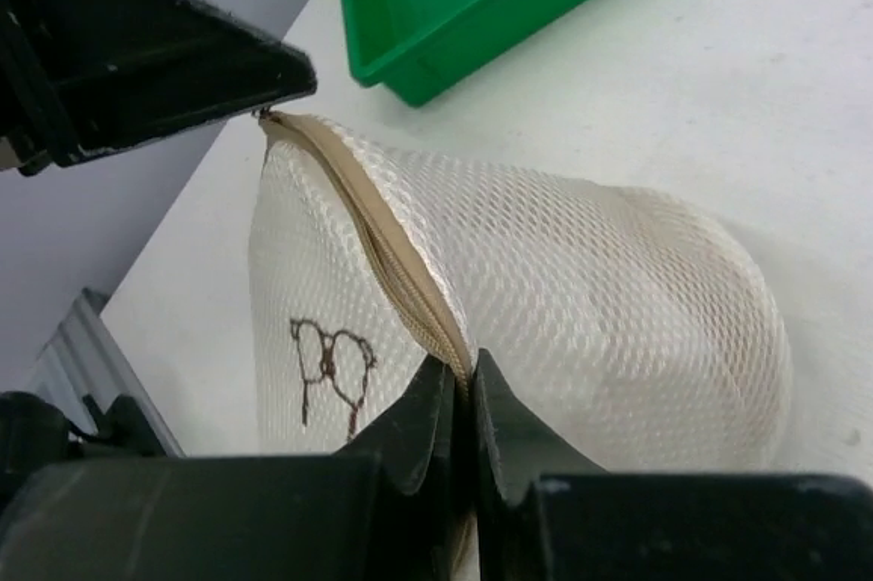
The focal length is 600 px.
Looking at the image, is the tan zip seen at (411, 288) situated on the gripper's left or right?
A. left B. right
A
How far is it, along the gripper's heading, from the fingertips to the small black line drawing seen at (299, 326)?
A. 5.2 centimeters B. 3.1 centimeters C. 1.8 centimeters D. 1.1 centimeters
B
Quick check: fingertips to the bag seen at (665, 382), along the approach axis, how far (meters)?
0.017 meters
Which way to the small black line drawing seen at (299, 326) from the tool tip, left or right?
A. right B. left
B
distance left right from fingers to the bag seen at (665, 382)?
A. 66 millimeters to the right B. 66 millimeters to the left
A
